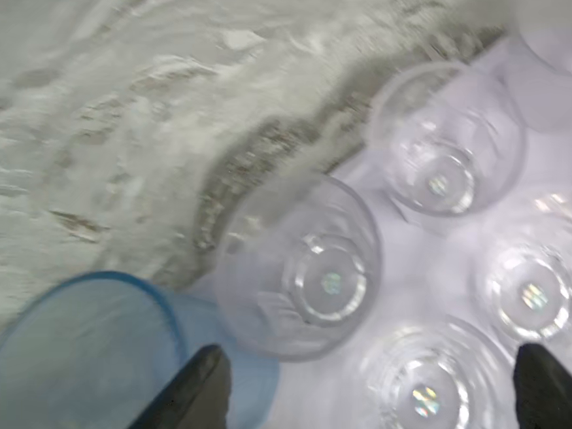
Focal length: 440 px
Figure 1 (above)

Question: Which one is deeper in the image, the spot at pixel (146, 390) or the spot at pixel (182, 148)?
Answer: the spot at pixel (182, 148)

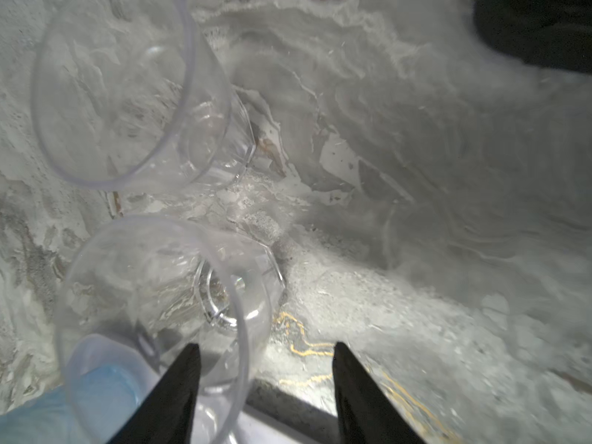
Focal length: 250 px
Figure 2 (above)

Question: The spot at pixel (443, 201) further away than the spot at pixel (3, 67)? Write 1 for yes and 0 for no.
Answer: 0

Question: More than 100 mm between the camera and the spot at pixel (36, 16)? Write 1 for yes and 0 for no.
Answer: 1

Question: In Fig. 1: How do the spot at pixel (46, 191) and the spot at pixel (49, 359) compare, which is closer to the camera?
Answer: the spot at pixel (49, 359)

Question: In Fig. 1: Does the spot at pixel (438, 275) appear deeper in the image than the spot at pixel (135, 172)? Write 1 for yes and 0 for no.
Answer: 0

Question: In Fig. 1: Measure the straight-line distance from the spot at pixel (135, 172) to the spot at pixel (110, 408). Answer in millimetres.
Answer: 209 mm

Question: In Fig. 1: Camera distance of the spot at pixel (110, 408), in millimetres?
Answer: 203 mm

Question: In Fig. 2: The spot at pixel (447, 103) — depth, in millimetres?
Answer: 151 mm

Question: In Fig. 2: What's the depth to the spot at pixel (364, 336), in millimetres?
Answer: 153 mm

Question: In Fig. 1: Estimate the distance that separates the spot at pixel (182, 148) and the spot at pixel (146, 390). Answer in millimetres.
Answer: 208 mm

